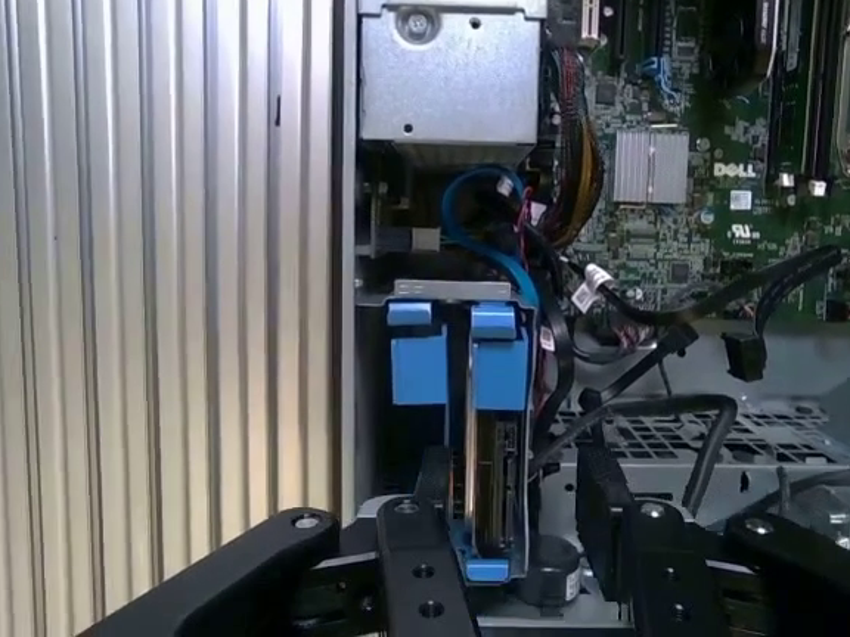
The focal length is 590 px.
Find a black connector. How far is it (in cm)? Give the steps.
Position in the image: (745, 350)
Edge pixels: (744, 333), (744, 381)
Span in pixels = 381 - 333 = 48 px
Real span ≈ 1.4 cm
Distance from the camera = focal length × real span / span in pixels = 590 × 1.4 / 48 = 17.2 cm
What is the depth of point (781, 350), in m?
0.379
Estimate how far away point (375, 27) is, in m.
0.201
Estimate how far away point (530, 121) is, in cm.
20.6
